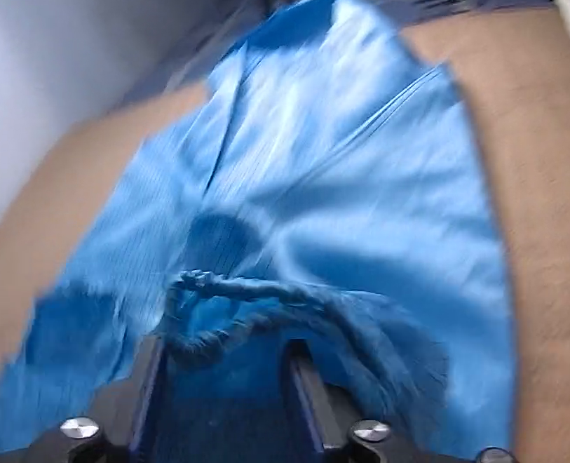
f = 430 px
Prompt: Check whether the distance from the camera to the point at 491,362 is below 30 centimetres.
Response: Yes.

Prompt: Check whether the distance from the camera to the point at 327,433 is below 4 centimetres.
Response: No.

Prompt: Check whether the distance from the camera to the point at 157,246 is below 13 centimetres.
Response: No.

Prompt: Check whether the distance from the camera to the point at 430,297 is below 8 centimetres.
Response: No.

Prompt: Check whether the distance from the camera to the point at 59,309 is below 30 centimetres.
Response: Yes.

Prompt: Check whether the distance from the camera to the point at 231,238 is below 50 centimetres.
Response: Yes.

